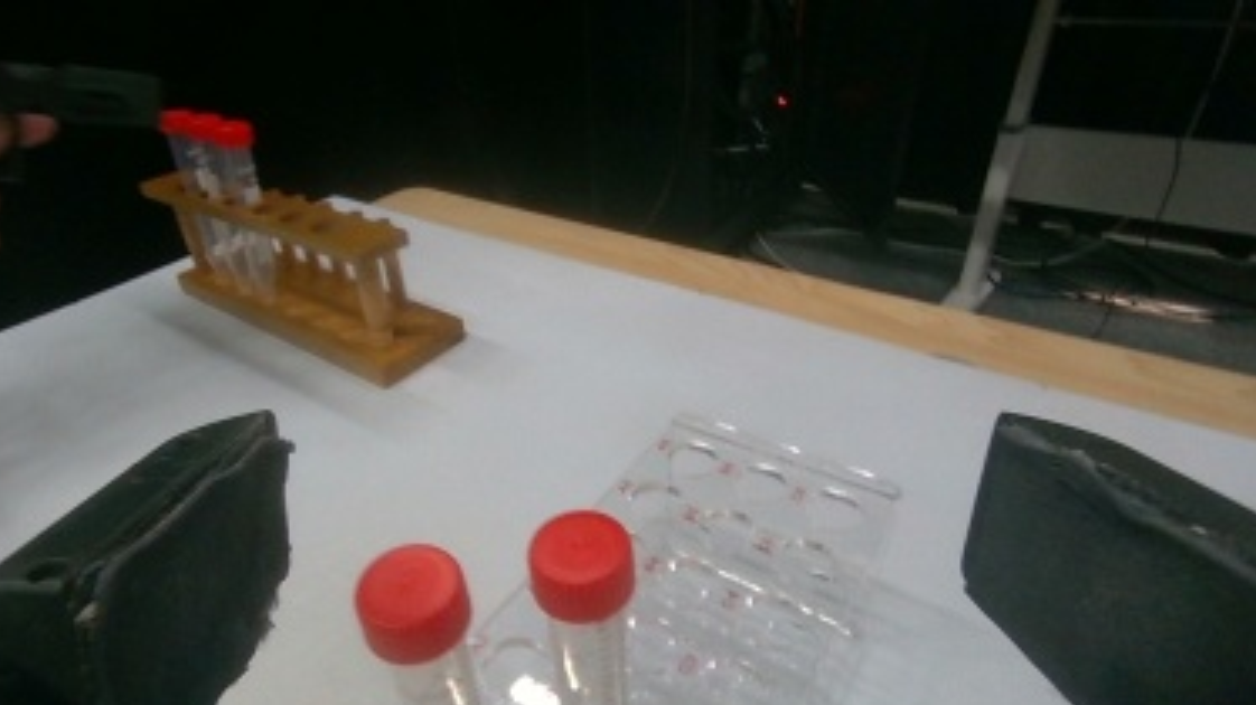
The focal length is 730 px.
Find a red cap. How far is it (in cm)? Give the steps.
Location: (582, 555)
Endpoints: (580, 511), (580, 622)
Size in pixels = 622 - 511 = 111 px
Actual size ≈ 2.2 cm
Distance = focal length * actual size / size in pixels = 730 * 2.2 / 111 = 14.5 cm
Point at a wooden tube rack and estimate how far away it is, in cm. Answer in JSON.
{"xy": [340, 310], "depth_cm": 47.7}
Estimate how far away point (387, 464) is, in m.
0.366
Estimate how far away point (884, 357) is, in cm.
40.8
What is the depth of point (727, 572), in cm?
20.7
